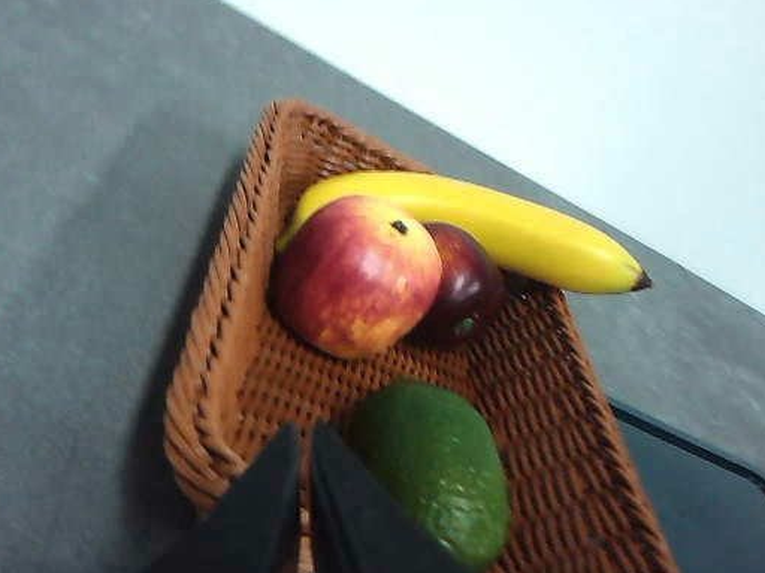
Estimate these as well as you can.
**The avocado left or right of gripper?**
right

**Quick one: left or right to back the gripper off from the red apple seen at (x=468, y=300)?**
left

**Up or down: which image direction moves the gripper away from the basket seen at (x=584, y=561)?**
up

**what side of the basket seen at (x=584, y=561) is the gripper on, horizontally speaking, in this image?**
left

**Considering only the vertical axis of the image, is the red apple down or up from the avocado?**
up

